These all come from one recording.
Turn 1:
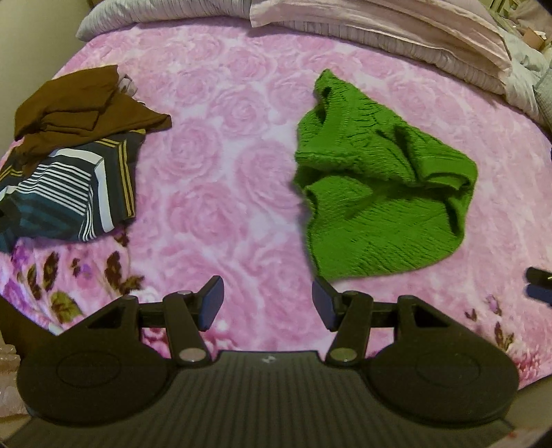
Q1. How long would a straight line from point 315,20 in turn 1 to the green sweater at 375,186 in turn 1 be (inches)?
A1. Roughly 19.1 inches.

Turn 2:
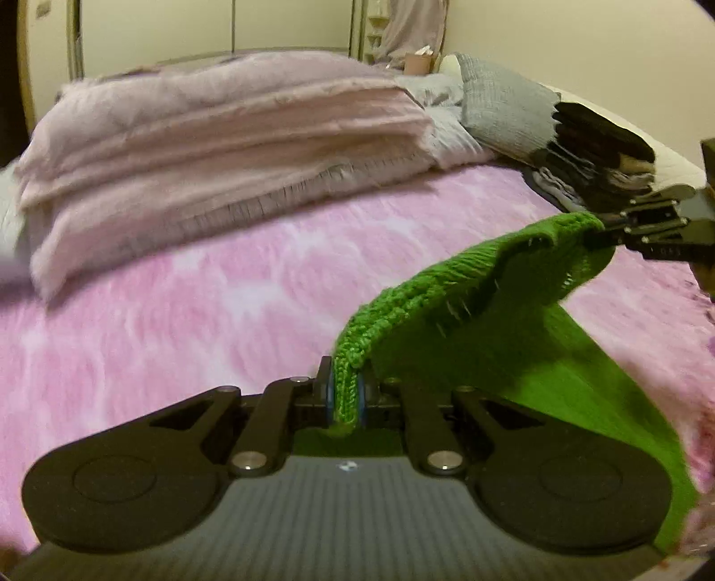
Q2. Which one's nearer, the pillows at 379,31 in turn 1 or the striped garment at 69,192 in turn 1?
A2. Pretty sure it's the striped garment.

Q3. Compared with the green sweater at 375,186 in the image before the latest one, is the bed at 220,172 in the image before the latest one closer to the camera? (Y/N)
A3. N

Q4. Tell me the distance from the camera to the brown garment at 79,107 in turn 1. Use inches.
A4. About 13.0 inches from the camera.

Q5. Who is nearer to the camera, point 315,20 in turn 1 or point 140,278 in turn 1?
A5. The nearer one is point 140,278 in turn 1.

